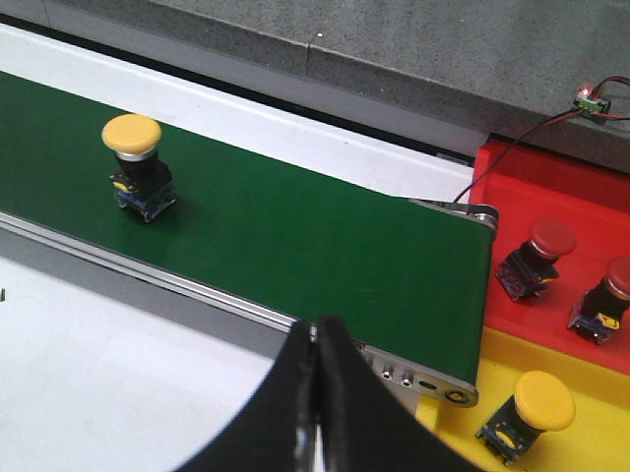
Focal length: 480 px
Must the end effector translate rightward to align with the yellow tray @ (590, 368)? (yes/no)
Yes
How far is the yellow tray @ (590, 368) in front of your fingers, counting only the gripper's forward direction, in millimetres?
221 mm
